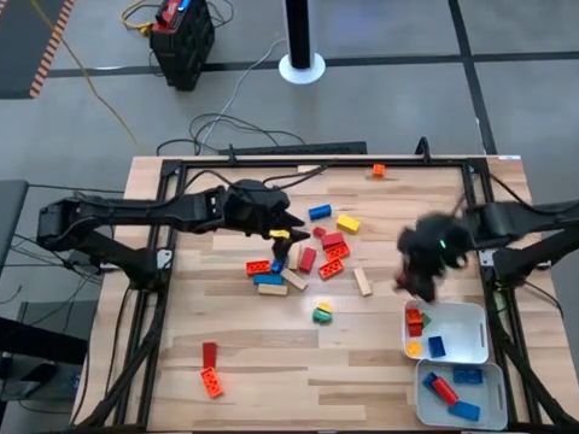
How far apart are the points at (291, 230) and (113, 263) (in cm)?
39.8
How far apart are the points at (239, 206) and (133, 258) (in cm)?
32.4
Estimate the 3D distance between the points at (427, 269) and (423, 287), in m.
0.061
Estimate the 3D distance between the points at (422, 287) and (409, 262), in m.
0.119
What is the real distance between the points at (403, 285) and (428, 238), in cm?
15.8
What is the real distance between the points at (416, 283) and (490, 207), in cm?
18.5
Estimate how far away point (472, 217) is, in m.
0.670
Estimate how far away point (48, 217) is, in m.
0.680
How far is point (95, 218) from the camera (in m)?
0.663
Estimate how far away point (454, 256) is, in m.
0.716
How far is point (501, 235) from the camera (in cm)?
64.5
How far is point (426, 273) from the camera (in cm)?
74.1
